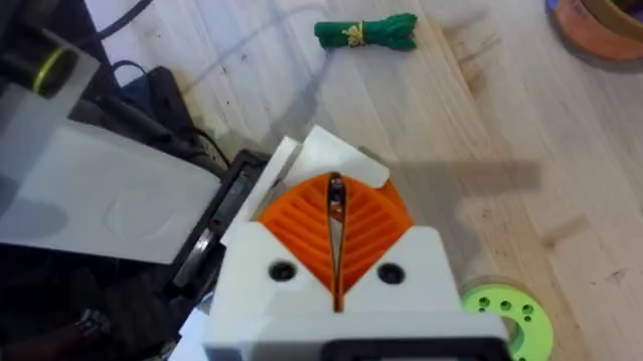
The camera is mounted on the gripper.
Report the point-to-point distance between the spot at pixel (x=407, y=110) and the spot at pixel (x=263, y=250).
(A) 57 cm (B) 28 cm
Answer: B
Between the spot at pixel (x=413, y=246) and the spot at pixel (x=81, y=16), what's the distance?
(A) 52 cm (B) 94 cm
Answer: A
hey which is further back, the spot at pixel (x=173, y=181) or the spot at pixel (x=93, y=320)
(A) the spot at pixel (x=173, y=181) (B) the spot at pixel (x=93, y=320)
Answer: B
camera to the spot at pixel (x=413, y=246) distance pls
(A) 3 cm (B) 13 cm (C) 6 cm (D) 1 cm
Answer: B
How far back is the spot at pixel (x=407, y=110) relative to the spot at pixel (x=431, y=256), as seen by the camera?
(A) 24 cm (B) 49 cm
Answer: A
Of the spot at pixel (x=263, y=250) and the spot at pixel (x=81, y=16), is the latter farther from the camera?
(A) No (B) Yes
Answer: B
